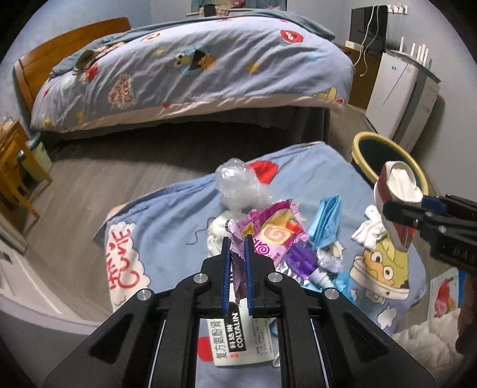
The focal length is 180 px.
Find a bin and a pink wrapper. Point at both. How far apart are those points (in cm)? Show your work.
Bin: at (371, 150), depth ≈ 43.8 cm
Pink wrapper: at (275, 228), depth ≈ 15.7 cm
Offset in the image plane ≈ 40.9 cm
Depth offset = 43.8 − 15.7 = 28.1 cm
Total distance = √(offset in the image plane² + depth offset²) = √(40.9² + 28.1²) = 49.6 cm
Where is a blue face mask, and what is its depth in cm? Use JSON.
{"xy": [323, 229], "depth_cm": 24.5}
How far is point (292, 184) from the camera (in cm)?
32.9
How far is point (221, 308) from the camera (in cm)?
6.0
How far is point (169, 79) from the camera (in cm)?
50.2
